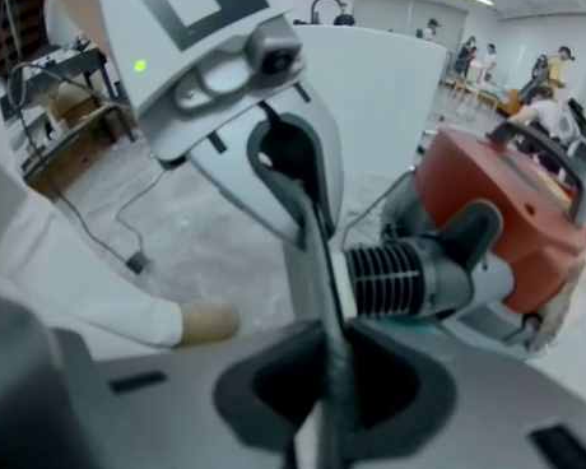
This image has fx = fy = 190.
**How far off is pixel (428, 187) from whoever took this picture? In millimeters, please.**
148

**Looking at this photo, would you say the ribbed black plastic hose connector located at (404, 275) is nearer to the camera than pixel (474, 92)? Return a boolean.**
True

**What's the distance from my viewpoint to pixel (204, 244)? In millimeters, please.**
675

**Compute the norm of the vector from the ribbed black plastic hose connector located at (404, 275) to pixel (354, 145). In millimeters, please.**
804

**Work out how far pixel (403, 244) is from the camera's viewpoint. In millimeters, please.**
121

